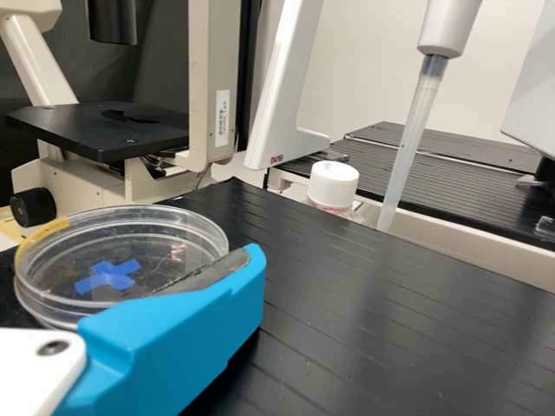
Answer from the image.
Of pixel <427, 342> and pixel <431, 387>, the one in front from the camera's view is pixel <431, 387>.
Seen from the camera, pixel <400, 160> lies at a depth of 32.2cm.
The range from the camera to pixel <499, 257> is 34.2cm.
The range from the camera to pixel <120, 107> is 55.4cm.
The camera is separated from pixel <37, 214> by 50.8cm.
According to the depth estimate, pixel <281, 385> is 15.8cm from the camera.
